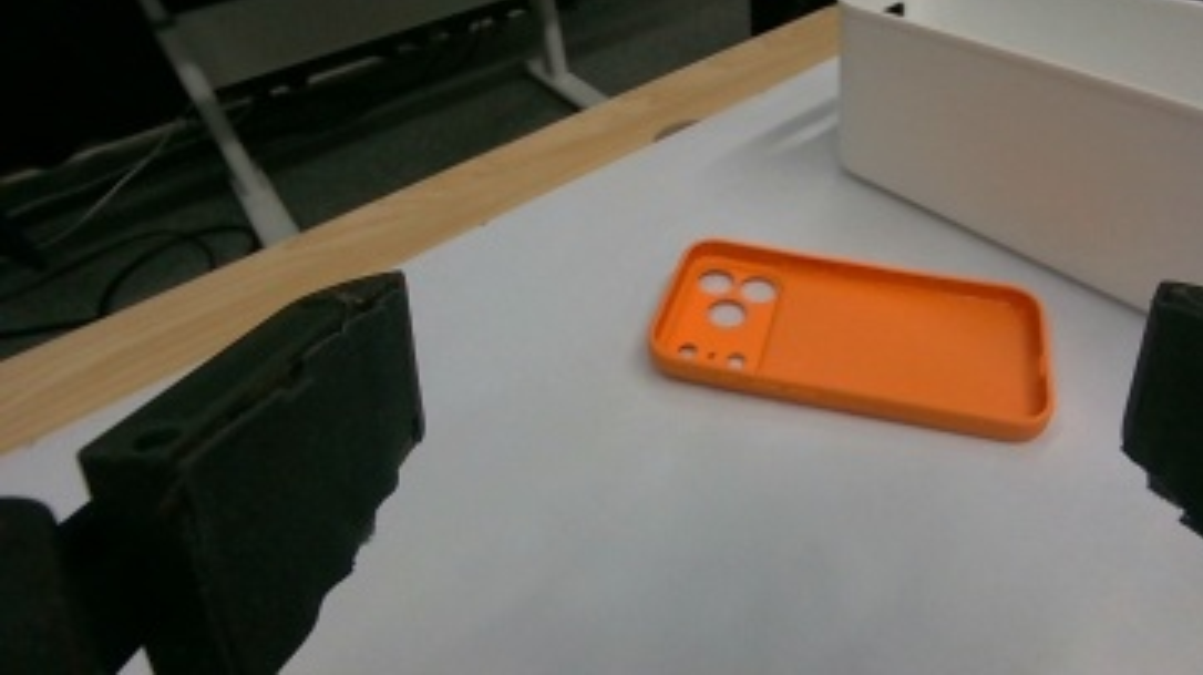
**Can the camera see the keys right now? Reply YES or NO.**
NO.

